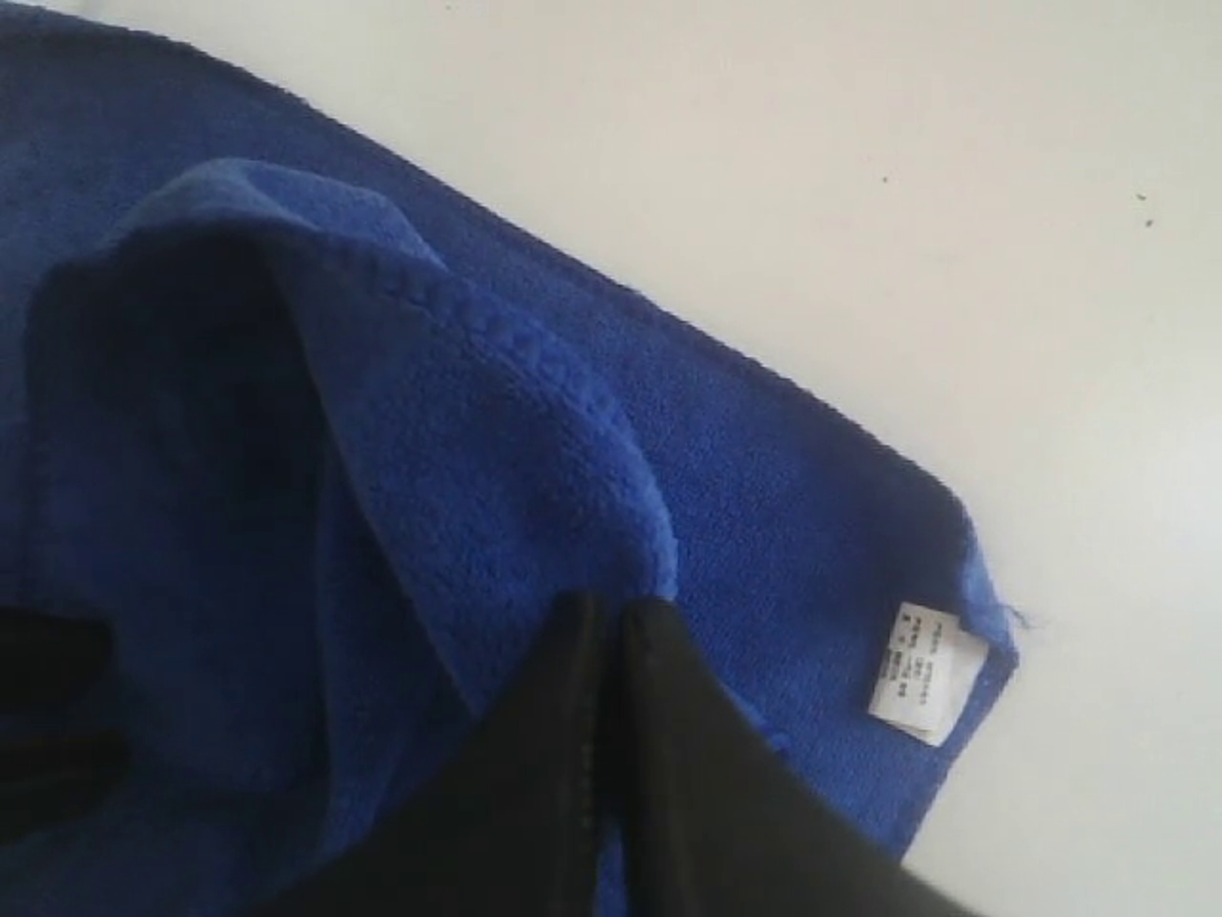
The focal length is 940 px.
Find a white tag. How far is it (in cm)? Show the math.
Pixel: (927, 669)
Endpoints: (899, 726), (952, 614)
Apparent span = √((952 − 899)² + (726 − 614)²) = 124 px
Actual span ≈ 2.7 cm
Depth = focal length × actual span / apparent span = 940 × 2.7 / 124 = 20.5 cm
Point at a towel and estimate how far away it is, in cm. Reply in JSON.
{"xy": [480, 423], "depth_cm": 13.0}
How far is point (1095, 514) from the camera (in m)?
0.223
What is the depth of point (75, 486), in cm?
19.6
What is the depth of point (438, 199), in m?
0.239
